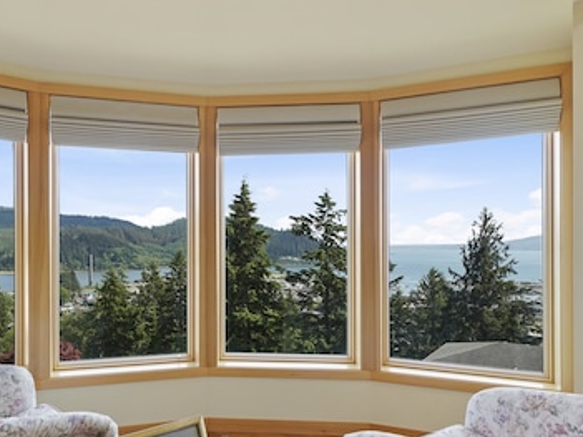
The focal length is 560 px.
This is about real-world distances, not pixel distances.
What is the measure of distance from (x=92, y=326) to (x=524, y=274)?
276 cm

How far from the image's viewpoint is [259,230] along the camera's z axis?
12.9 ft

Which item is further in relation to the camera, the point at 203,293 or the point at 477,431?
the point at 203,293

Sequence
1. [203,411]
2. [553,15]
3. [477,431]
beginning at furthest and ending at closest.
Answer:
[203,411]
[553,15]
[477,431]

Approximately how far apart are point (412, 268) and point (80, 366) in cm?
229

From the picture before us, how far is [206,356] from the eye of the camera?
380cm

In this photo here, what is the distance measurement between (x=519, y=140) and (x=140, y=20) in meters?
2.37

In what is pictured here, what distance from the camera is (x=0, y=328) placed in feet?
10.6

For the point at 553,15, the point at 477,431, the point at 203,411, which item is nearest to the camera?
the point at 477,431

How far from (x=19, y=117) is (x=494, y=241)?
303cm

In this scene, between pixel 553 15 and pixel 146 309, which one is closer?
pixel 553 15

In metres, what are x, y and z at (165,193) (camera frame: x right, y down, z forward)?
(-0.89, -0.17, 3.83)

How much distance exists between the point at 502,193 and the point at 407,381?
1.31 meters

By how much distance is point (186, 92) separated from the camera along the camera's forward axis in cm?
380

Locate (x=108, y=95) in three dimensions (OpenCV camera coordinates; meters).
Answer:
(-1.21, -0.81, 3.59)

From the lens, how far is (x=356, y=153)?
12.8 ft

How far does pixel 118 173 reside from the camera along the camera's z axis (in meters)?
3.73

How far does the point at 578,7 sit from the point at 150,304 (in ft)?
9.49

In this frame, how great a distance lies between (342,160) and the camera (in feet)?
12.9

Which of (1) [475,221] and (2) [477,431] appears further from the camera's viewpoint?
(1) [475,221]

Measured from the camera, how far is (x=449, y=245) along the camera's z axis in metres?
3.76

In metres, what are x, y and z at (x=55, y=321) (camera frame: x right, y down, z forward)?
(-1.52, 0.66, 3.41)

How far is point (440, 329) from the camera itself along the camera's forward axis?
3748 millimetres
